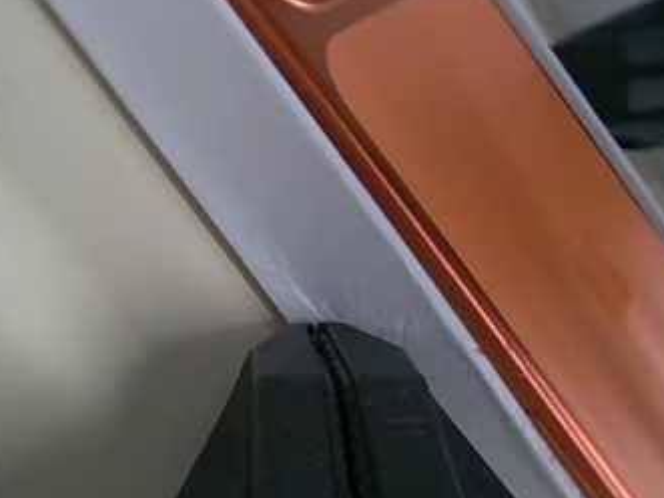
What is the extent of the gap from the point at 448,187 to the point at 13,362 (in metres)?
0.058

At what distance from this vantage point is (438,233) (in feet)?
0.320

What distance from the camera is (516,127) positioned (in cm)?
13.3

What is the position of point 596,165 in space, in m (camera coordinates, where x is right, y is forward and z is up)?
(0.048, 0.152, 0.015)

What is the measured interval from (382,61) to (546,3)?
0.182m

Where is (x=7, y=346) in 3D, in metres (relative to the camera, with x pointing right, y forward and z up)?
(-0.034, 0.078, -0.010)

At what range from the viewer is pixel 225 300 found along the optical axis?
0.101 m

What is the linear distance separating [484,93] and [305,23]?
0.041m

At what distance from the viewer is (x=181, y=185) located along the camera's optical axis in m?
0.105

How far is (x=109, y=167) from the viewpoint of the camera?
9.7 cm

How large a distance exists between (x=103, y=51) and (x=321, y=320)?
4.4cm

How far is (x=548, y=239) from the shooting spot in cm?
12.0

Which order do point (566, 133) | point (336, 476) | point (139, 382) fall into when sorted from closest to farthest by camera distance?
point (336, 476), point (139, 382), point (566, 133)

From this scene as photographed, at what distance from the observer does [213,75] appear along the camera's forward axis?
0.095 meters

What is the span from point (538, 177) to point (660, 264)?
0.124 feet

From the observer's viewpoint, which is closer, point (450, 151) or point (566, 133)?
point (450, 151)

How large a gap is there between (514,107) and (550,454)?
0.212ft

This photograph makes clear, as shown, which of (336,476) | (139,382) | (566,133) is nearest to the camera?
(336,476)

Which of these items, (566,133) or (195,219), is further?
(566,133)

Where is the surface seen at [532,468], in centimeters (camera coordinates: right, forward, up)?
(2.3, 9.2, -2.5)

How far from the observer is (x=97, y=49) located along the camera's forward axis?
99 millimetres

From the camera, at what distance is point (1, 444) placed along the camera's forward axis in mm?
74

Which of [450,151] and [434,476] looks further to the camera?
[450,151]
